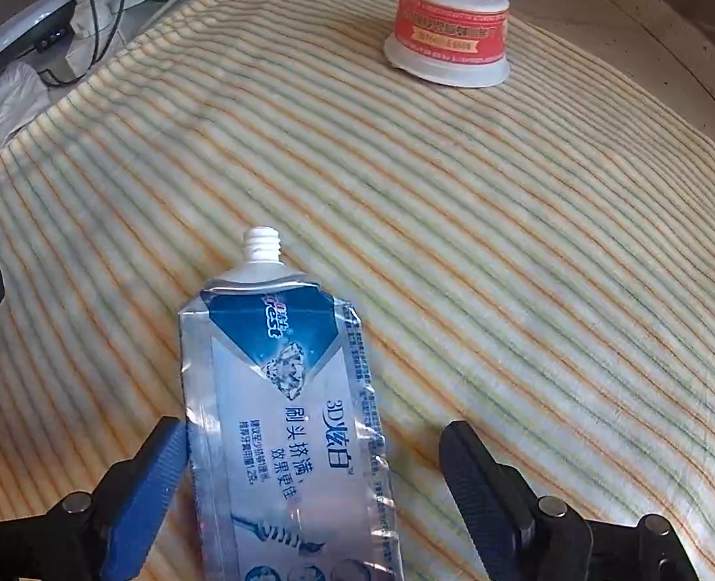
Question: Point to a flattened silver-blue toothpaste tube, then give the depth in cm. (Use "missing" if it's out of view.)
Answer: (289, 448), 9.7 cm

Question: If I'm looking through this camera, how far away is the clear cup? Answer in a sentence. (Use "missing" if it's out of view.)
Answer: missing

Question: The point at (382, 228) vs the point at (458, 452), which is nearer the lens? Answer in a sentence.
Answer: The point at (458, 452) is closest.

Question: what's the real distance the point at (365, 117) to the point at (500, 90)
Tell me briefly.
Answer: Close to 7.7 cm.

